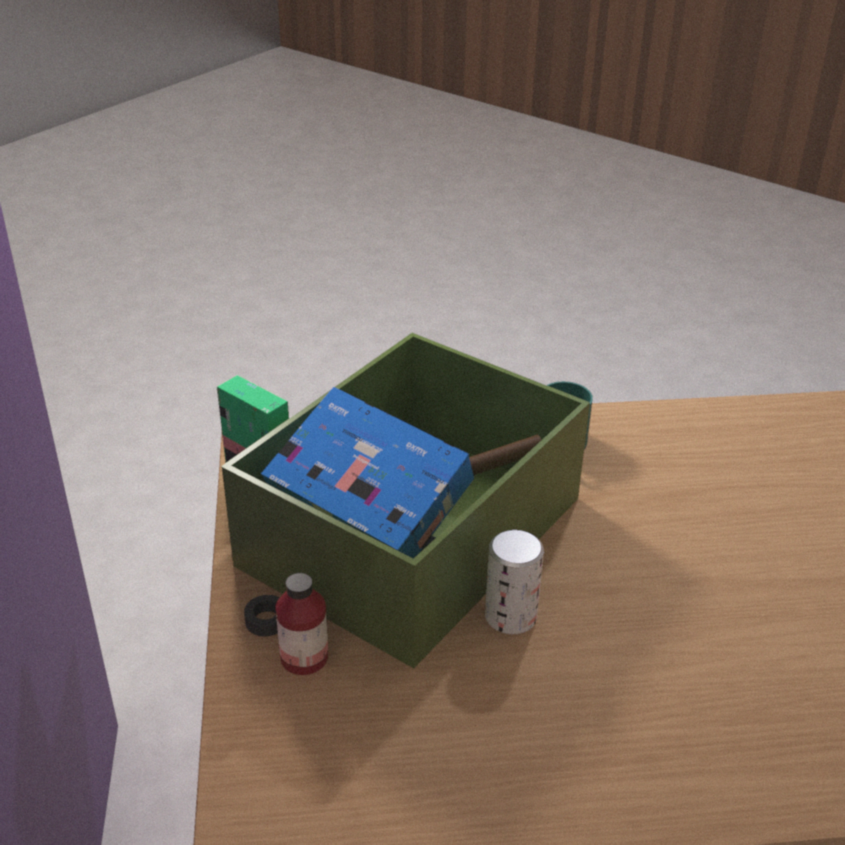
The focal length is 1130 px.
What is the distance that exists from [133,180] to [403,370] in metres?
2.87

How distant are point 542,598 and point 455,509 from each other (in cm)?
20.5

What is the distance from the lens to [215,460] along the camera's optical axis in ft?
9.38

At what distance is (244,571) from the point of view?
59.10 inches

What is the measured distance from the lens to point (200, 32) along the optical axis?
5.07 meters

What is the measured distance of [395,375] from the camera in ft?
5.46

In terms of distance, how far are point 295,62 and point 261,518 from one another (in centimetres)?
430.9

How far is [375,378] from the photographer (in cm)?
162.2

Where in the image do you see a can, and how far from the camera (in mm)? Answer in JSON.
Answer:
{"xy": [514, 581], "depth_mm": 1360}

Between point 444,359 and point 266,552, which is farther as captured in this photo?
point 444,359

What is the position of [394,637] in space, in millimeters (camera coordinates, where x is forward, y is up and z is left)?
(1364, -259, 34)

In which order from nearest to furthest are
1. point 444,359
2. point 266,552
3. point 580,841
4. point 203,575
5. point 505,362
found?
point 580,841
point 266,552
point 444,359
point 203,575
point 505,362

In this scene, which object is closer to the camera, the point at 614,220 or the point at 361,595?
the point at 361,595

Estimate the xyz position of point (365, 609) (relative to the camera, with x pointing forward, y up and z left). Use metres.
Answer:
(1.373, -0.227, 0.069)

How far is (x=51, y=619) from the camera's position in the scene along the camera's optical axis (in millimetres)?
1708

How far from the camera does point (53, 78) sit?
4.54m

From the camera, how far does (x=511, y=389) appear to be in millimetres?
1598

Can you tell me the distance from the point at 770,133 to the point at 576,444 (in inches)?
120.09
